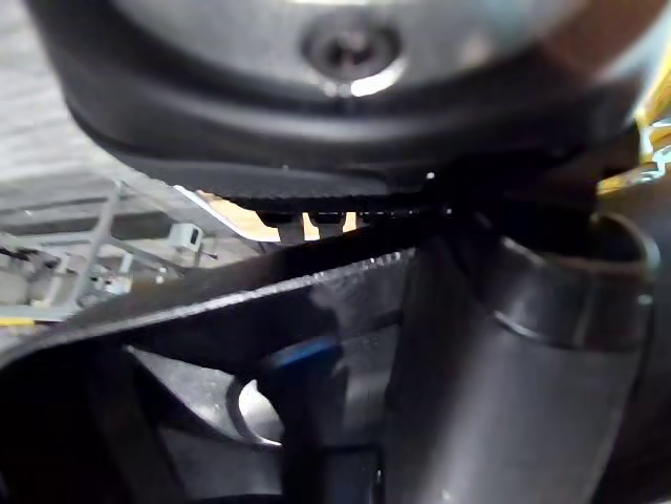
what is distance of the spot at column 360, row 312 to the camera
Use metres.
approx. 0.088 m
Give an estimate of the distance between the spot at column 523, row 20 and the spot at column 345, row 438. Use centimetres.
approx. 11.0 cm
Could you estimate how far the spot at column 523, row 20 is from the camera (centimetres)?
approx. 4.2 cm
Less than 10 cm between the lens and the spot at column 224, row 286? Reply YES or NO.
YES
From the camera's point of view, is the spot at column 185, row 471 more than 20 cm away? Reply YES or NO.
NO
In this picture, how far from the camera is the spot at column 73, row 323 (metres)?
approx. 0.075 m
